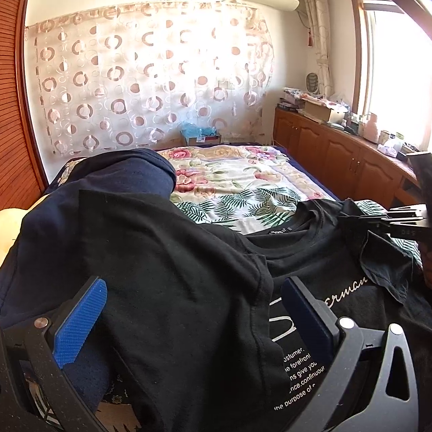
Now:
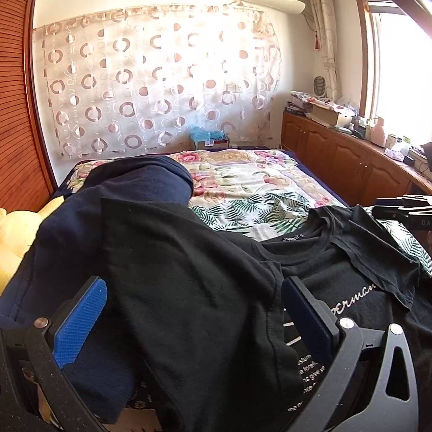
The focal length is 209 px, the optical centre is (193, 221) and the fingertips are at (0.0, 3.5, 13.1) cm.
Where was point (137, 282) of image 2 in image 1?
[112, 274]
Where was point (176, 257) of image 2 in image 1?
[152, 248]
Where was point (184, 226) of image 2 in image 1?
[162, 217]
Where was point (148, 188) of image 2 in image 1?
[128, 181]
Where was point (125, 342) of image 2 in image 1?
[99, 334]
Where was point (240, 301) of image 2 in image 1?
[222, 295]
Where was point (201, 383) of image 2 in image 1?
[179, 378]
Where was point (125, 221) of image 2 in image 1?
[104, 213]
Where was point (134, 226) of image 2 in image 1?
[112, 217]
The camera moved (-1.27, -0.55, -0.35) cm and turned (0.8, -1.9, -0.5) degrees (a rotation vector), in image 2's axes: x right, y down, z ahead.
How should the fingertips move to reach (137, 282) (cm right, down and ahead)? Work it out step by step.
Match in image 1: (112, 274)
Lens distortion: too large to triangulate
Depth by eye ~ 14.3 cm
Right of the camera ~ -4.0 cm
Down from the camera ~ 4.4 cm
From the fingertips = (right, down, depth) - fingertips = (-4.0, 4.4, 14.3) - (0.0, 3.5, 13.1) = (-4.0, 0.9, 1.2) cm
Would closing now pinch that exact spot? maybe
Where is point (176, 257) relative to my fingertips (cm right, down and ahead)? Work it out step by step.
Match in image 1: (152, 248)
Lens distortion: small
Corrected for the turn = (152, 248) rotated by (-0.8, 1.9, 0.5) degrees = (159, 250)
Shift in x = 159 - 176 = -17 px
Pixels from centre = 159 - 193 = -34 px
Depth = (focal length * move right - pixels from centre * move ahead) / shift = (209 * (-1.27) - (-34) * (-0.35)) / (-17) = (-265.43 - 11.9) / (-17) = -277.33 / (-17) = 16.3 cm
Right of the camera = (x - centre x) * depth / focal length = (176 - 193) * 16.3 / 209 = -1.3 cm
Down from the camera = (y - centre y) * depth / focal length = (257 - 221) * 16.3 / 209 = 2.8 cm
From the fingertips = (right, down, depth) - fingertips = (-1.3, 2.8, 16.3) - (0.0, 3.5, 13.1) = (-1.3, -0.7, 3.2) cm
Would closing now pinch that exact spot? no
